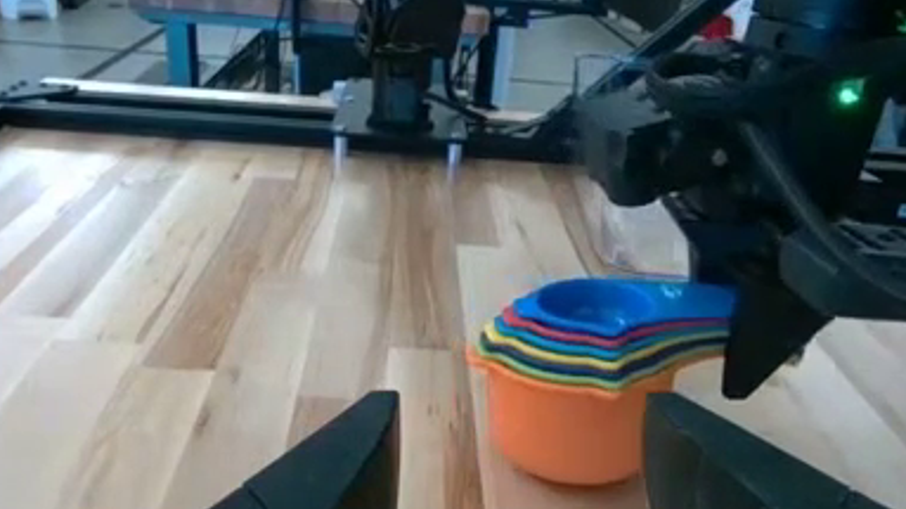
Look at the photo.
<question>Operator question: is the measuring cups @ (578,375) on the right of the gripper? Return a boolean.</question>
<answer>True</answer>
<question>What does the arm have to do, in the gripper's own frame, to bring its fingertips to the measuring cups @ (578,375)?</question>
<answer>0.036 m right, 0.079 m down, 0.180 m forward</answer>
